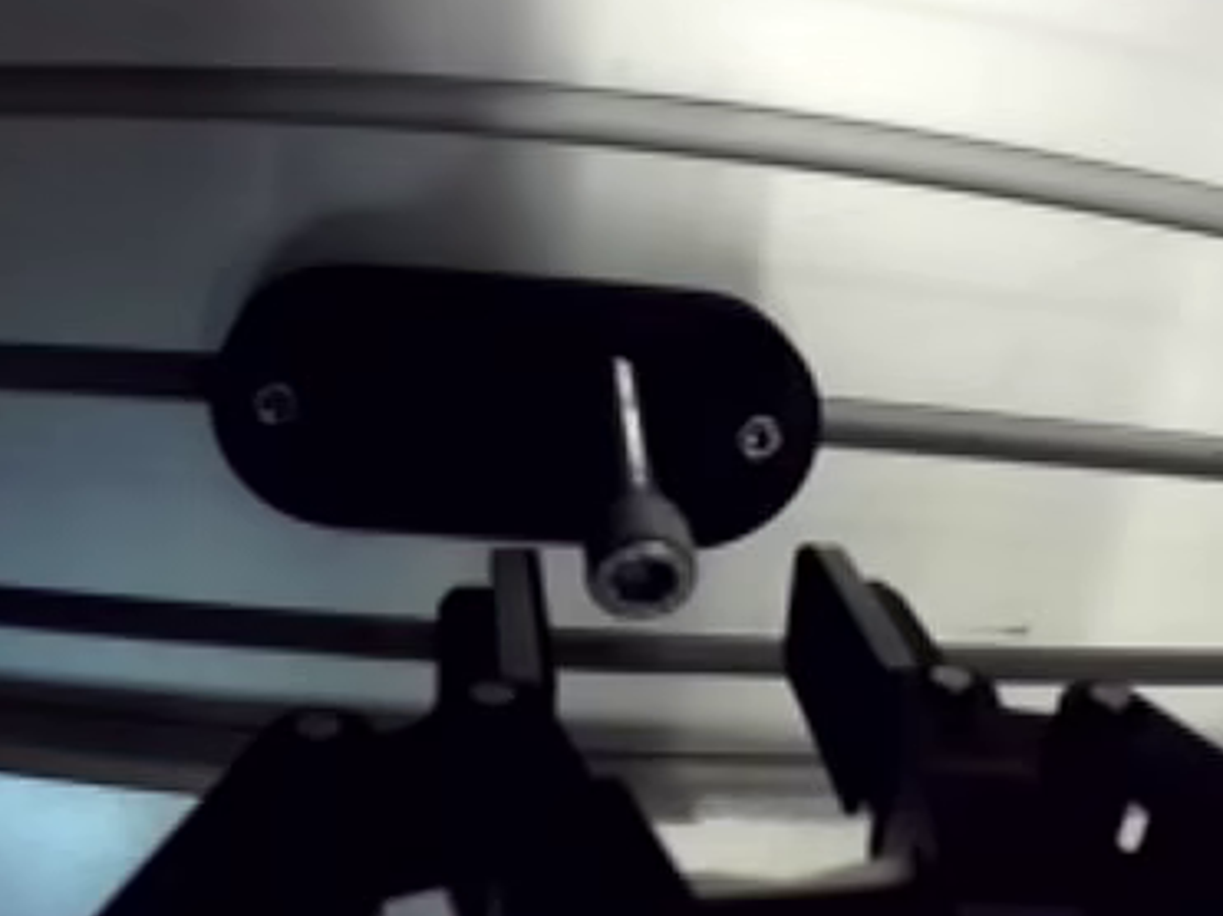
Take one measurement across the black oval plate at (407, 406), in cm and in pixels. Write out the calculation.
True size ~ 10.4 cm
Opposite edges: (211, 384), (819, 432)
Size in pixels = sqrt((819 - 211)**2 + (432 - 384)**2) = 610 px
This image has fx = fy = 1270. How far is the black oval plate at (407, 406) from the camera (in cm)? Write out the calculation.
Depth = focal length * true size / size in pixels = 1270 * 10.4 / 610 = 21.7 cm
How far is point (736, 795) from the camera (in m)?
0.248
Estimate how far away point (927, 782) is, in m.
0.113
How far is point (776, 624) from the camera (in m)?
0.239
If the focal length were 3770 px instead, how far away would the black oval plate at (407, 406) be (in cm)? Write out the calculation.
Depth = focal length * true size / size in pixels = 3770 * 10.4 / 610 = 64.3 cm
